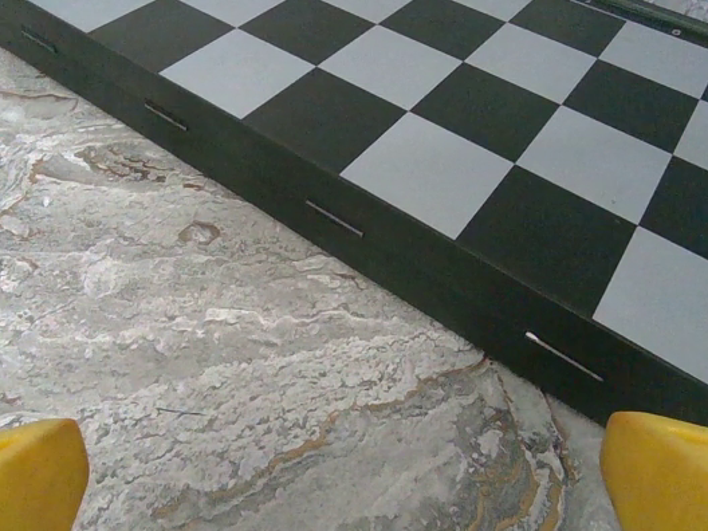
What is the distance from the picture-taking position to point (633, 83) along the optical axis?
0.197 m

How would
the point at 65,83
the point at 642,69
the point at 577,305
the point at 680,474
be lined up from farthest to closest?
the point at 65,83 → the point at 642,69 → the point at 577,305 → the point at 680,474

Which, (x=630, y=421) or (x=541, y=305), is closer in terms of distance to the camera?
(x=630, y=421)

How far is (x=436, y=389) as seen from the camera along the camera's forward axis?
0.533 feet

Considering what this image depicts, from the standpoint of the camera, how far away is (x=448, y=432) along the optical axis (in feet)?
0.508

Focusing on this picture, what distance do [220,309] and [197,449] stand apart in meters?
0.045

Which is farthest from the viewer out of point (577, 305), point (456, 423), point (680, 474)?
point (456, 423)

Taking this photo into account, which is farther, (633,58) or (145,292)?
(633,58)

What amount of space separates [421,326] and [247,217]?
76 mm

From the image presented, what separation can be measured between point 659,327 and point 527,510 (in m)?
0.060

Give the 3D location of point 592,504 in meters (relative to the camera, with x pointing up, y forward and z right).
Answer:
(-0.065, 0.147, 0.065)

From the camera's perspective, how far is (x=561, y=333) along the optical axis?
14.2cm

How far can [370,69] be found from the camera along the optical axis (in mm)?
190

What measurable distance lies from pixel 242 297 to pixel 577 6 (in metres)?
0.195

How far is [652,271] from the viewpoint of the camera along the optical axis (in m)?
0.144

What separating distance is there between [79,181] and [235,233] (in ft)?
0.222

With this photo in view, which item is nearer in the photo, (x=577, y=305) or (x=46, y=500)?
(x=46, y=500)

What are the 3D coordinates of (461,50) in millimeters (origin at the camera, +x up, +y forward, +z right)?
(84, 201, 42)

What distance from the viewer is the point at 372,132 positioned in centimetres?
16.9

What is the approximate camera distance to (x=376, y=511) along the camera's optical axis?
141 millimetres

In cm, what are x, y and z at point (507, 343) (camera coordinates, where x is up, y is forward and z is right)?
(-2.3, 15.9, 4.6)

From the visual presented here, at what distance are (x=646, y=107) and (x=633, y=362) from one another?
105mm

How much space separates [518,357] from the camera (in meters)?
0.160
